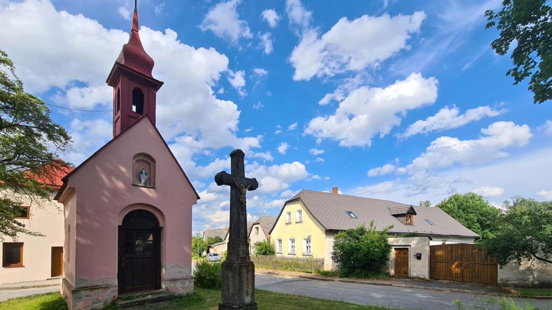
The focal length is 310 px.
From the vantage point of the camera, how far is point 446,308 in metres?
10.7

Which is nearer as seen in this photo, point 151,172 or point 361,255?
point 151,172

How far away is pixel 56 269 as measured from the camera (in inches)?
778

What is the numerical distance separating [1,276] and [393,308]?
21071 millimetres

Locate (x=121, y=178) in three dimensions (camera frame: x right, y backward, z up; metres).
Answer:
(-5.37, -10.68, -0.80)

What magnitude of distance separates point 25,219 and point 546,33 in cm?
2585

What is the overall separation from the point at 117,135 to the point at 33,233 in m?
5.30

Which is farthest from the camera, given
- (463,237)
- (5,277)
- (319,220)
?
(463,237)

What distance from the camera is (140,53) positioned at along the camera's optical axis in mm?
12648

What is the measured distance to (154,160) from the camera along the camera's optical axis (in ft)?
38.5

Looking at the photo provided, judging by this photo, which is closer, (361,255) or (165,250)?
(165,250)

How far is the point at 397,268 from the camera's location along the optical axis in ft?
67.5

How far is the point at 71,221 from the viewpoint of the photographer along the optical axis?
10594 millimetres

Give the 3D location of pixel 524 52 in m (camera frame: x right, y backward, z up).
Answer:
(6.91, -8.56, 2.84)

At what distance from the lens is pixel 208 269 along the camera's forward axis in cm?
1442

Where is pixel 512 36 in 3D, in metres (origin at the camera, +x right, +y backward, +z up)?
(6.70, -8.72, 3.34)

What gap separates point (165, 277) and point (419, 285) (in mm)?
12920

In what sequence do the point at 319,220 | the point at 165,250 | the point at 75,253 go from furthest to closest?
the point at 319,220 → the point at 165,250 → the point at 75,253

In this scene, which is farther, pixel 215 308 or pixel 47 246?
pixel 47 246

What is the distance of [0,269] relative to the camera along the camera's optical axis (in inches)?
695

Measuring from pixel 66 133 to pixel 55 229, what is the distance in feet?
39.2

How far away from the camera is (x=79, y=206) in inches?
380

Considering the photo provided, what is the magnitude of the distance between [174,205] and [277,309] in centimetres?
549
